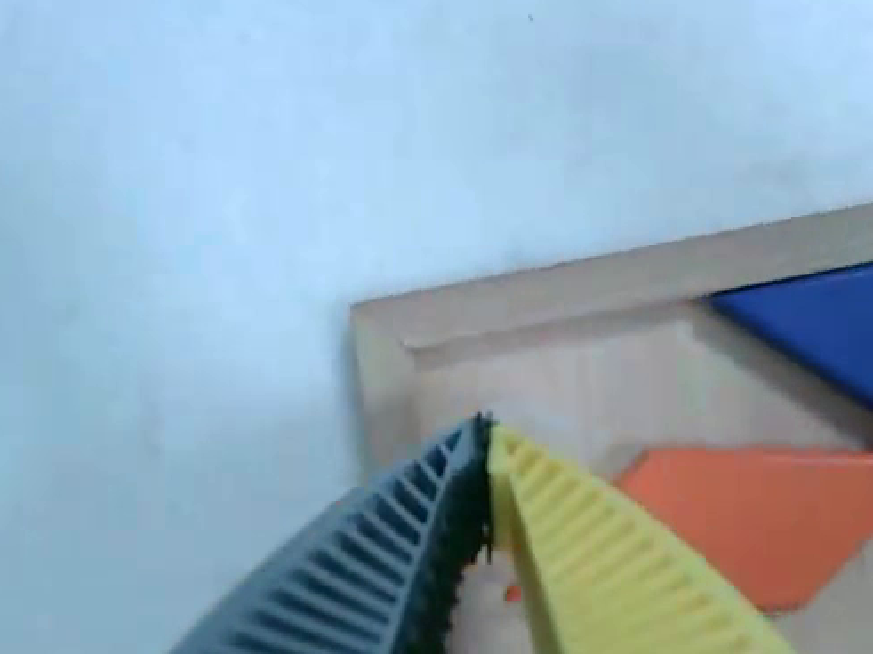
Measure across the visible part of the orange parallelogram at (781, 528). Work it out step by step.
Physical size ≈ 2.6 cm
Edges: (781, 448), (781, 610)
Apparent size = 610 - 448 = 162 px
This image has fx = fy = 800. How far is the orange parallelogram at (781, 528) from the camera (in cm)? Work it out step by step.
Depth = focal length · physical size / apparent size = 800 · 2.6 / 162 = 12.8 cm
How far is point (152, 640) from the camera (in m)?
0.144
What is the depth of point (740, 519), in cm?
13.3
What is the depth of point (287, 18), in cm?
15.6
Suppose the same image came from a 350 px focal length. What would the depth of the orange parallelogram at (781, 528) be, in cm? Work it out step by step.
Depth = focal length · physical size / apparent size = 350 · 2.6 / 162 = 5.6 cm
